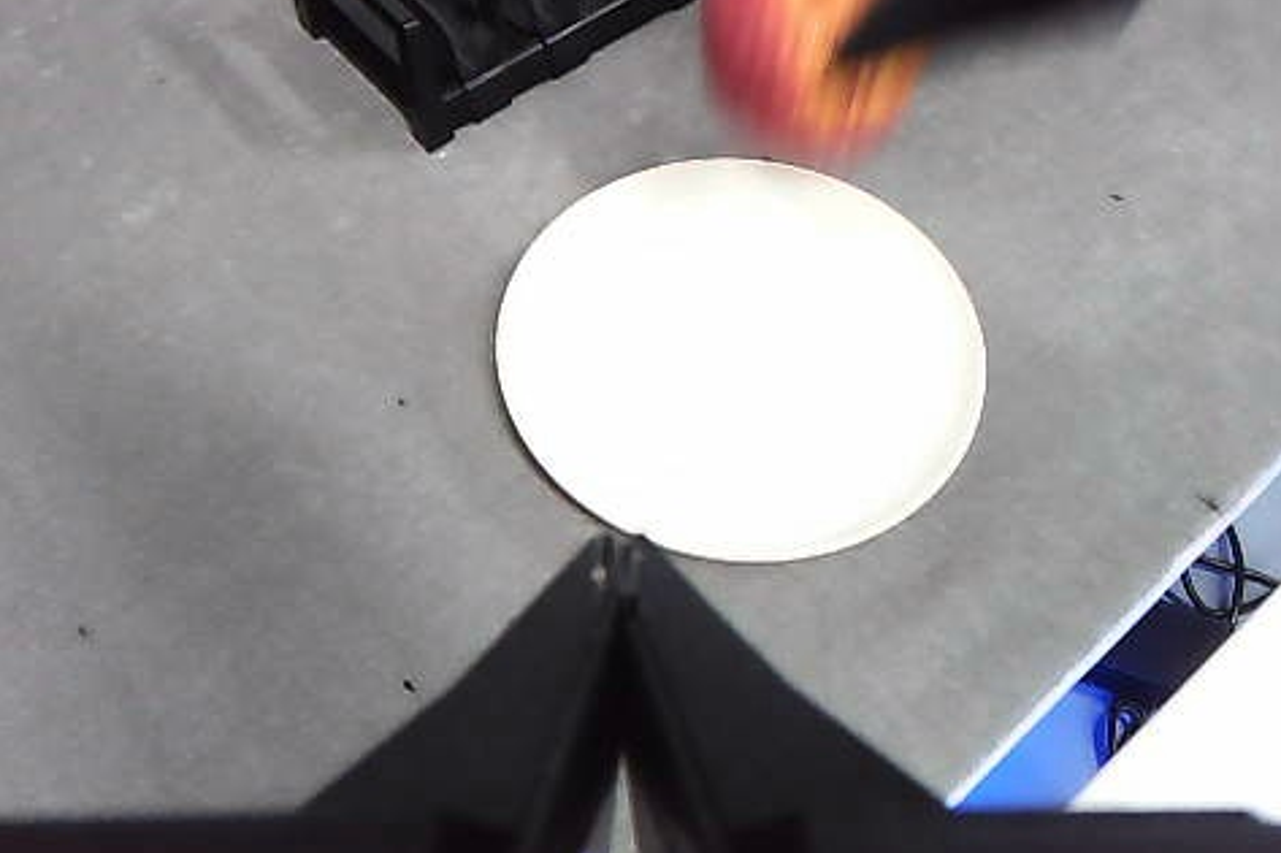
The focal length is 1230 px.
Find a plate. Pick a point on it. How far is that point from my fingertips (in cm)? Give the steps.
Where the fingertips would meet: pixel (618, 574), depth: about 13.3 cm
Plate: pixel (740, 358), depth: about 51.8 cm
Ahead = object depth - fingertip depth = 51.8 - 13.3 = 38.5 cm
Right of the fingertips: about 5.1 cm
Down from the fingertips: about -1.3 cm
Distance = sqrt(ahead^2 + right^2 + down^2) = sqrt(38.5^2 + 5.1^2 + (-1.3)^2) = 38.9 cm
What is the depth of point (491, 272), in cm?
55.7
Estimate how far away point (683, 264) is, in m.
0.546
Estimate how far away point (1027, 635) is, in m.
0.456
